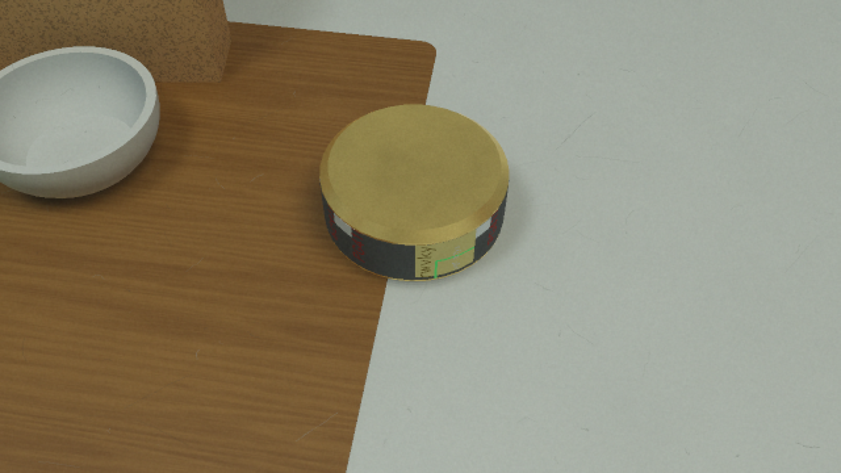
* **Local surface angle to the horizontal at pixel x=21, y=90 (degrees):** 77
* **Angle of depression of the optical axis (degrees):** 52
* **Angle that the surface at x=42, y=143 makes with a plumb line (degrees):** 89
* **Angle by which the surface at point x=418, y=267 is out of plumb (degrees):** 0
